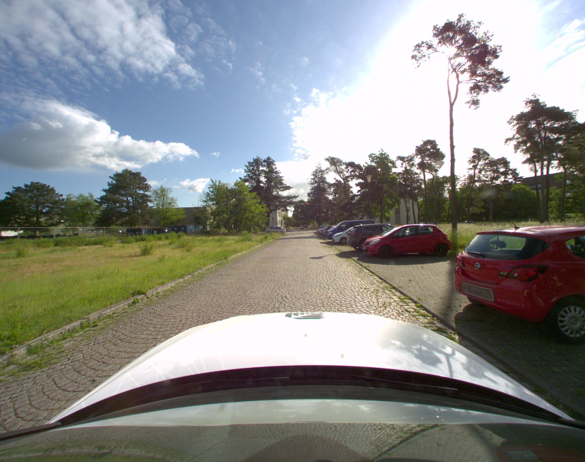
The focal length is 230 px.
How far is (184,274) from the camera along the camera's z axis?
7.90m

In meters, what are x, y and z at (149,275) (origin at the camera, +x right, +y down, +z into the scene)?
(-4.31, 1.33, 7.32)

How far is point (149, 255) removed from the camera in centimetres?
1416

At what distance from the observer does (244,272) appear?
8.12 metres

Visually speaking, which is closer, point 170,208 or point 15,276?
point 15,276

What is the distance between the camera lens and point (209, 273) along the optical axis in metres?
8.73

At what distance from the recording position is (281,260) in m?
10.6

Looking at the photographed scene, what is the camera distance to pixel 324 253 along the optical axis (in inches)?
504

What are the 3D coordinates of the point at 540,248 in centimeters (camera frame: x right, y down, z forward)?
(336, 24, 305)

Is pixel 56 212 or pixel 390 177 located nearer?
pixel 390 177

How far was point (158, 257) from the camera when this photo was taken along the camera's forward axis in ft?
43.1

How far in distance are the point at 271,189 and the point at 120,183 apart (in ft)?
150

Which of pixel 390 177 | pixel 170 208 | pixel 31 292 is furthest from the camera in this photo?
pixel 170 208

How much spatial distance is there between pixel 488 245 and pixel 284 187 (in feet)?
205

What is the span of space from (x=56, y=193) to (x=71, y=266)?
93091 mm

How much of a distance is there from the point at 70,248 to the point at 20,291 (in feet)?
63.4

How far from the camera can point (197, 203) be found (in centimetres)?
4276

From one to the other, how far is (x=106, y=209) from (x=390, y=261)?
251 feet

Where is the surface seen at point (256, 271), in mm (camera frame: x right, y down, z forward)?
(-1238, 1376, 8222)

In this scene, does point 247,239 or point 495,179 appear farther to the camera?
point 495,179

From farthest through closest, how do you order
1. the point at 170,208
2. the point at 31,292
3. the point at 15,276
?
the point at 170,208
the point at 15,276
the point at 31,292

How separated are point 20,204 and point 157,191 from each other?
35.4 metres

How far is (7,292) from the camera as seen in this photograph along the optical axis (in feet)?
20.7
